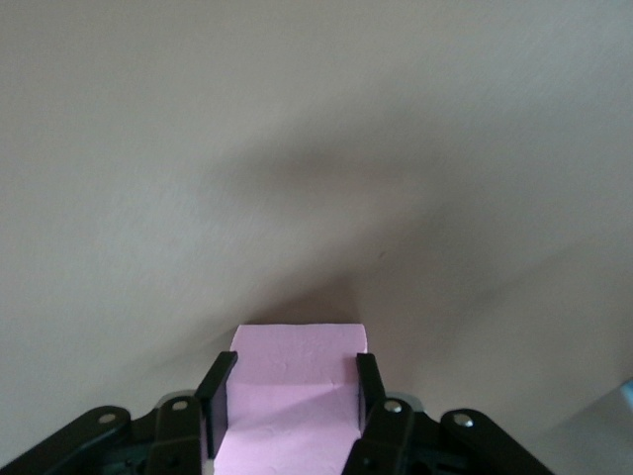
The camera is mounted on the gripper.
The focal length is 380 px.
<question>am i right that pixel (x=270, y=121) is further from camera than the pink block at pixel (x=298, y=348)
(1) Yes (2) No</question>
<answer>1</answer>
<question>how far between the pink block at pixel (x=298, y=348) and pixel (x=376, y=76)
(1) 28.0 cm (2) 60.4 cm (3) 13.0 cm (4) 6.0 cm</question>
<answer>3</answer>
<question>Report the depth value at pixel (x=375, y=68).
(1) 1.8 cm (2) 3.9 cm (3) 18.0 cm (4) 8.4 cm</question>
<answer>3</answer>
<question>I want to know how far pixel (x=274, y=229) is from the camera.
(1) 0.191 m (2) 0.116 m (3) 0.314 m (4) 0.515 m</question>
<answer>1</answer>
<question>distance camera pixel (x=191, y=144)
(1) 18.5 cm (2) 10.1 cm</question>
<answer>1</answer>
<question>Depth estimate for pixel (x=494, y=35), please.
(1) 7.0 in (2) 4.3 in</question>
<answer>1</answer>
